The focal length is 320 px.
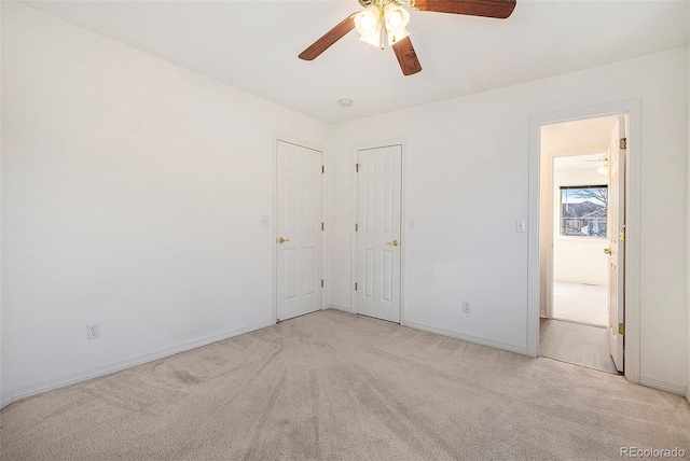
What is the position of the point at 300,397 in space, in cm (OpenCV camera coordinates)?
(-29, 110, 207)

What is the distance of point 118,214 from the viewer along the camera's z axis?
2.39 m

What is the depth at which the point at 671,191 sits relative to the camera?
228 centimetres

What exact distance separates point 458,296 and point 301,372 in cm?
176

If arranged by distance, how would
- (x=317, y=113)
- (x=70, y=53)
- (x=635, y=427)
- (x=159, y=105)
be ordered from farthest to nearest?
1. (x=317, y=113)
2. (x=159, y=105)
3. (x=70, y=53)
4. (x=635, y=427)

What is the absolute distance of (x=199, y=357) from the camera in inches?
106

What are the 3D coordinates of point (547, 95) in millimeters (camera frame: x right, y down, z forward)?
(1772, -1186, 2766)

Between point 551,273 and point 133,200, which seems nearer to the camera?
point 133,200

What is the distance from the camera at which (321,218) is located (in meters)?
4.18

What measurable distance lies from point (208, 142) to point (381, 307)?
2.61 metres

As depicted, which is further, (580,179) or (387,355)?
(580,179)

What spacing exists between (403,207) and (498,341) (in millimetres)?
1664

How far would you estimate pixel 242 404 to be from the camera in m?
1.99

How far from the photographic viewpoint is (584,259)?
6.28 metres

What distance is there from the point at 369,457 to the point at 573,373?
1939mm

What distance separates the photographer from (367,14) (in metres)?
1.59

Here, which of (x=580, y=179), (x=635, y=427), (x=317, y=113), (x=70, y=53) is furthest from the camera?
(x=580, y=179)

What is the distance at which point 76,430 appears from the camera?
173 cm

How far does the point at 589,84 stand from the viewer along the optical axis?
2584mm

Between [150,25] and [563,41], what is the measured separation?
286 cm

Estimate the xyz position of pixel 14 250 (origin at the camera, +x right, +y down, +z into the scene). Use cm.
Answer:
(-205, 12, 196)

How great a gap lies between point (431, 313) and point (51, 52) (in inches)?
150

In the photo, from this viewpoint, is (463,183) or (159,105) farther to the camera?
(463,183)
